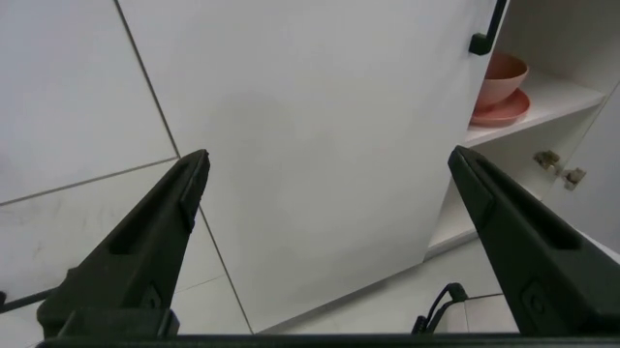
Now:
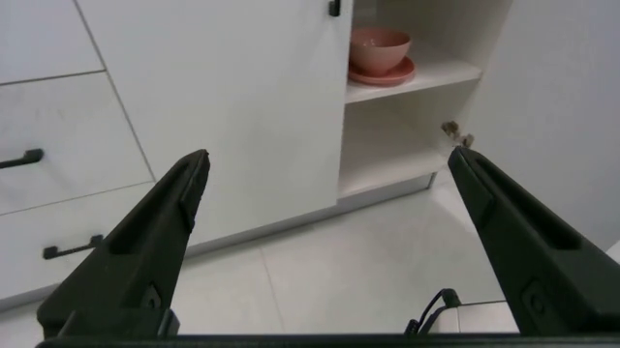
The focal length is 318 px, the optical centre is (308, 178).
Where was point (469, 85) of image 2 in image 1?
[581, 111]
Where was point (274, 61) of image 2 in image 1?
[394, 116]
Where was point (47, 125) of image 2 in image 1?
[93, 235]
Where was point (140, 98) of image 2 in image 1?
[221, 184]
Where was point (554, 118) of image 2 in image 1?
out of view
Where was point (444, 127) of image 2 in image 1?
[538, 158]
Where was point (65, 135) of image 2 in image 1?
hidden
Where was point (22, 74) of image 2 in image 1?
[60, 177]
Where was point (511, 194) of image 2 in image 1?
on the gripper
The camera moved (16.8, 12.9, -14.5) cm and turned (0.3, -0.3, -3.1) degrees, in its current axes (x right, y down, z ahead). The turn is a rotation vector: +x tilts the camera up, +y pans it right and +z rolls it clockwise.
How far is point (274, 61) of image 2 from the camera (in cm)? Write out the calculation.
Same point in image 1: (394, 116)
Lens distortion: small
Corrected for the turn = (394, 116) rotated by (-0.3, 0.3, 3.1) degrees = (399, 122)
Disparity in x = 399 − 274 = 125 px
Pixels from centre = 399 − 308 = 91 px
Depth = (focal length × move right − pixels from centre × move ahead) / disparity = (318 × 16.8 − 91 × (-14.5)) / 125 = (5342.4 − (-1319.5)) / 125 = 6661.9 / 125 = 53.3 cm
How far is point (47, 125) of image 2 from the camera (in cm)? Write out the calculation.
Same point in image 1: (93, 235)
Lens distortion: small
Corrected for the turn = (93, 235) rotated by (-0.3, 0.3, 3.1) degrees = (92, 225)
Disparity in y = 225 − 125 = 100 px
Pixels from centre = 225 − 178 = 47 px
Depth = (focal length × move down − pixels from centre × move ahead) / disparity = (318 × 12.9 − 47 × (-14.5)) / 100 = (4102.2 − (-681.5)) / 100 = 4783.7 / 100 = 47.8 cm
